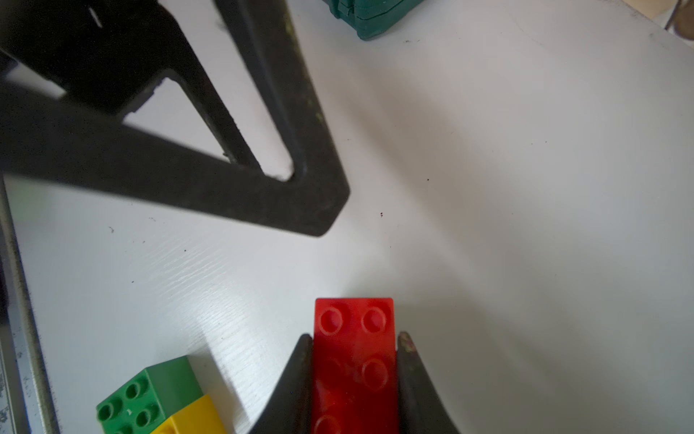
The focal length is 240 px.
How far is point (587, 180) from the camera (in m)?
0.239
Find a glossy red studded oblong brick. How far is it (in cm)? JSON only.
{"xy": [355, 382], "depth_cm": 8.1}
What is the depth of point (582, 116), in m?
0.263
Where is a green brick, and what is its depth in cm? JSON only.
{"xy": [162, 389], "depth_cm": 15.4}
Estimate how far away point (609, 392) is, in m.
0.183
